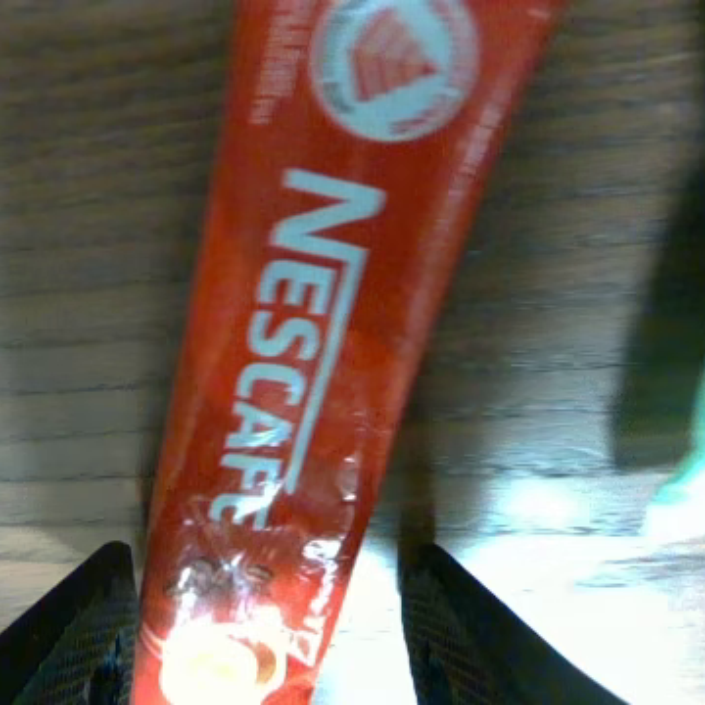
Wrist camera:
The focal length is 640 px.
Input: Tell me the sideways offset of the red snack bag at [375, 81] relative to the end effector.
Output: About 0.012 meters to the right, I think.
